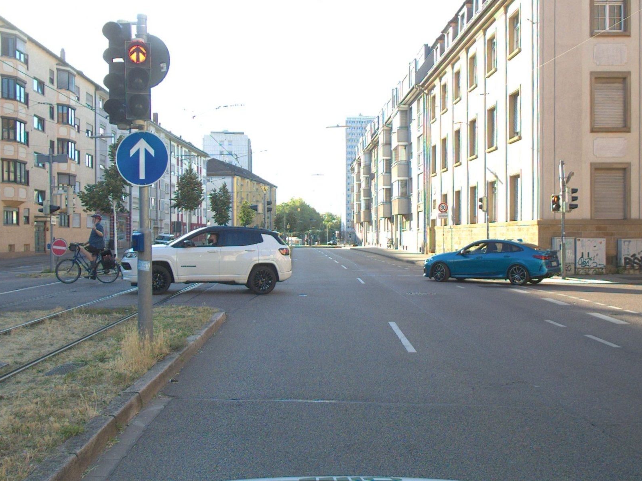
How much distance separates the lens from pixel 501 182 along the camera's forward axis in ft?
97.5

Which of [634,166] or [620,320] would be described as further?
[634,166]

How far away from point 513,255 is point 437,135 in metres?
23.3

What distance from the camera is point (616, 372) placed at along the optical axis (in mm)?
7591

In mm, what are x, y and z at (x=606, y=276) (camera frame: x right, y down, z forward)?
(10381, 1241, 23599)

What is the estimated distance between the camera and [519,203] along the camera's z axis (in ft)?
92.3

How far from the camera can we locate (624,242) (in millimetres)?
24897

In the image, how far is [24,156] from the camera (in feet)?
151

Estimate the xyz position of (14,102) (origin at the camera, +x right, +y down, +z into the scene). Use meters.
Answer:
(-21.32, -9.14, 44.91)

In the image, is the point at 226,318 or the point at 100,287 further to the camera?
the point at 100,287

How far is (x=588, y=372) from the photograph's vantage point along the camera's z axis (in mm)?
7486

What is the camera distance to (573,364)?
7.94 metres

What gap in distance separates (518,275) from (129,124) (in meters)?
63.6

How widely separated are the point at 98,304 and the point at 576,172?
1902 centimetres

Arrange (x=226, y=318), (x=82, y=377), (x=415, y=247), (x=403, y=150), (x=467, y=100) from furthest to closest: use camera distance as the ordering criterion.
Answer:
(x=403, y=150) > (x=415, y=247) > (x=467, y=100) > (x=226, y=318) > (x=82, y=377)

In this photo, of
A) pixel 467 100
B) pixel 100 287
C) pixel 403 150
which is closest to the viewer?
pixel 100 287

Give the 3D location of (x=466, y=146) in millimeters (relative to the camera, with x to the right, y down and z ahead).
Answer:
(7985, -4916, 35657)

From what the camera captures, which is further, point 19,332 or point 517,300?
point 517,300

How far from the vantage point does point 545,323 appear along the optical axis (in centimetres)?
1160

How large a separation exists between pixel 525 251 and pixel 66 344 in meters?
15.4

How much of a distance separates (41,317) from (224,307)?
345 cm

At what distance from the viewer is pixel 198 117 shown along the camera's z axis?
76.0 ft

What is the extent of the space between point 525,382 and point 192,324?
508cm
